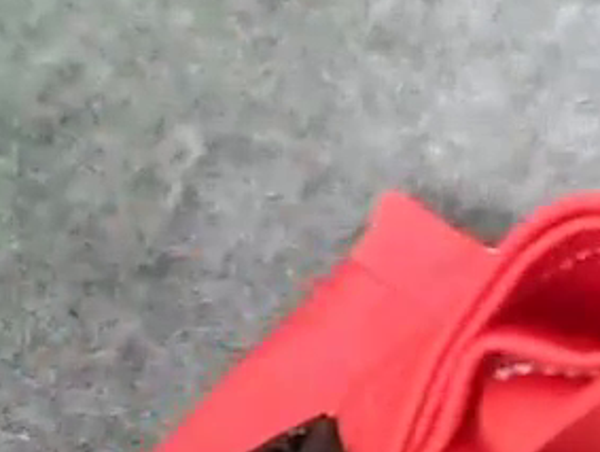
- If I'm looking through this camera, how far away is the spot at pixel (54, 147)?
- 0.188 meters from the camera.
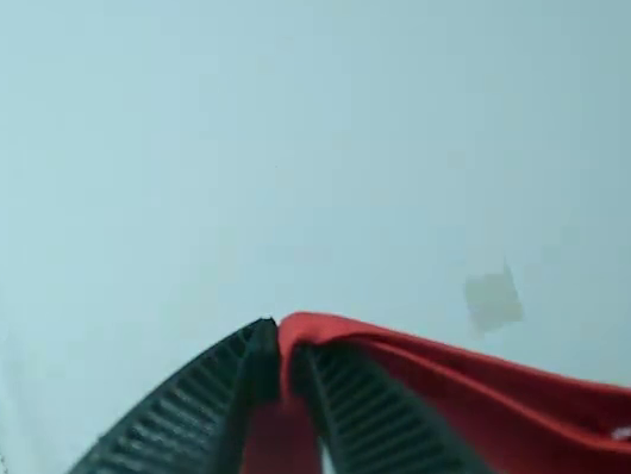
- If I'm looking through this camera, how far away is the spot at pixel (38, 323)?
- 0.481 meters from the camera.
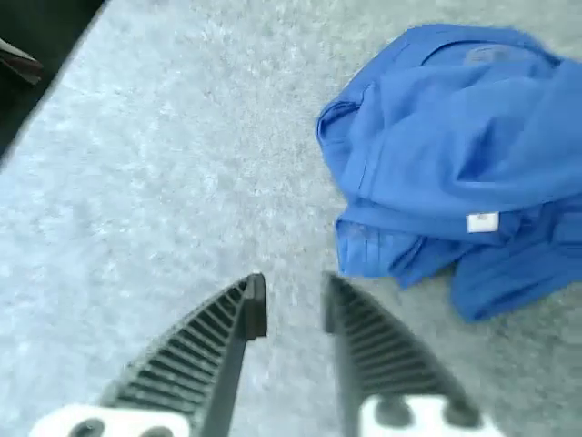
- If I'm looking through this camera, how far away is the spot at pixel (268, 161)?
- 0.238 meters from the camera.
